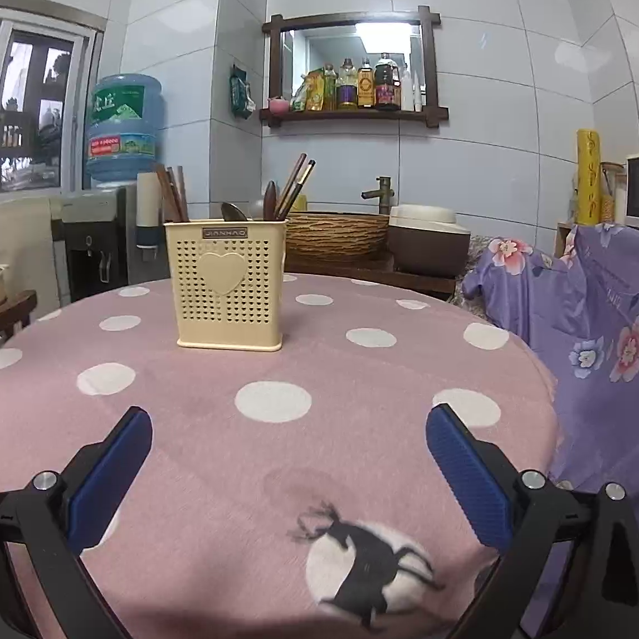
Prompt: After the printed deer seen at (368, 557) and the cream utensil caddy seen at (228, 284) trade places, the printed deer seen at (368, 557) ends up on which side of where it started in the image, right or left?
A) right
B) left
Response: B

Prompt: To set a block down between the printed deer seen at (368, 557) and the cream utensil caddy seen at (228, 284) in the image, which side of the cream utensil caddy seen at (228, 284) should it go on, left or right?
A) left
B) right
Response: B

Prompt: With view-space z negative in front of the camera, would the cream utensil caddy seen at (228, 284) or the printed deer seen at (368, 557) have a z of smaller magnitude? Choose the printed deer seen at (368, 557) or the cream utensil caddy seen at (228, 284).
A) the cream utensil caddy
B) the printed deer
Response: B

Prompt: Zoomed in at the top of this image and scrolling down, which of the cream utensil caddy seen at (228, 284) or the printed deer seen at (368, 557) comes into view first?
A) the cream utensil caddy
B) the printed deer
Response: A

